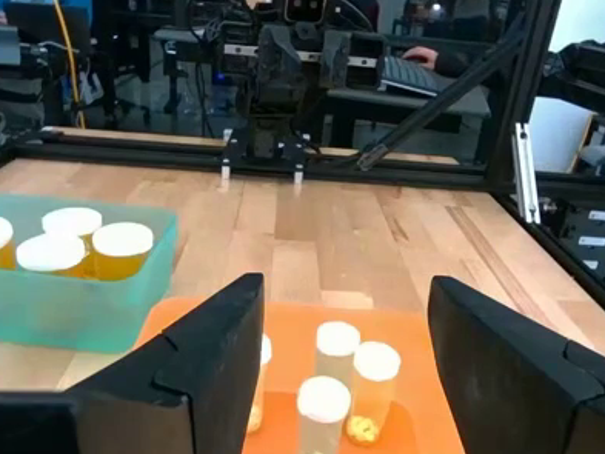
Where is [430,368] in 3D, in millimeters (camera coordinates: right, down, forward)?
(85, 94, 334)

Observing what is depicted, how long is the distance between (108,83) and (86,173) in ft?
9.020

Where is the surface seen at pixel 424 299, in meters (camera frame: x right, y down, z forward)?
(0.118, 0.070, 0.484)

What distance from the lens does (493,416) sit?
0.257 ft

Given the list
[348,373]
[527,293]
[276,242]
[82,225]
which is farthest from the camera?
[276,242]

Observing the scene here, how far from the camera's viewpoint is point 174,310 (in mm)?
319

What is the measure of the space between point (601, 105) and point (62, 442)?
3.074 ft

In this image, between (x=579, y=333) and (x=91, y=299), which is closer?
(x=91, y=299)

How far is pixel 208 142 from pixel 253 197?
0.740ft

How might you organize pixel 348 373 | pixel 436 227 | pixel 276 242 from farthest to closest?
1. pixel 436 227
2. pixel 276 242
3. pixel 348 373

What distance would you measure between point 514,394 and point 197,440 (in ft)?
0.146

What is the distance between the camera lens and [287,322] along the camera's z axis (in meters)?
0.331

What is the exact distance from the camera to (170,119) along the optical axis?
3214mm

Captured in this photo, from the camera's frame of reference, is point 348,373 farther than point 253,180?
No

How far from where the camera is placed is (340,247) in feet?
1.866

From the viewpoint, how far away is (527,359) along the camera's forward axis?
0.069 metres

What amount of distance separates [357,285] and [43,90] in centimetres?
214.7

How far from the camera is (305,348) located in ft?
1.108

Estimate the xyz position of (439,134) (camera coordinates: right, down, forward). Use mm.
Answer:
(290, -196, 1051)

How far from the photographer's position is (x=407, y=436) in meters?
0.329

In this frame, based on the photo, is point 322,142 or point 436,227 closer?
point 436,227

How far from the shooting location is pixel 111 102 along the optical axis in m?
3.207
